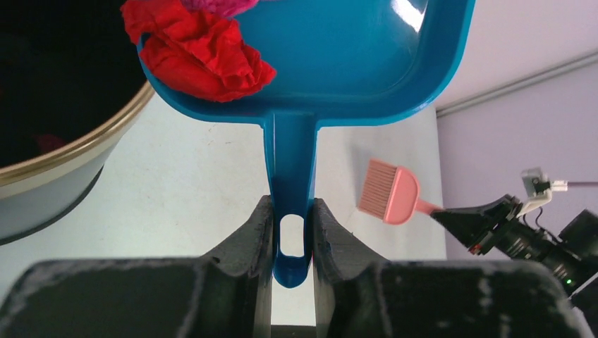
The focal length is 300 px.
> Does the gap between the lens and the spot at [475, 100] exceed 50 cm? Write 1 for yes and 0 for no.
1
> i need the depth for the spot at [156, 70]
about 10.6 cm
> What distance separates the spot at [445, 177] from the camera?
about 97.0 cm
> What's the 3D distance the spot at [433, 50] to the spot at [475, 100]?
about 93.2 cm
> In this picture, how far from the camera is the spot at [200, 32]?
about 10.4 cm
> Give an estimate of the distance between the spot at [506, 17] and the spot at [445, 177].
about 47.5 cm
> is the spot at [293, 263] further away than 21 cm from cam
Write 1 for yes and 0 for no.
0
> Which is nearest the camera out of the spot at [506, 17] and the spot at [433, 50]?
the spot at [433, 50]
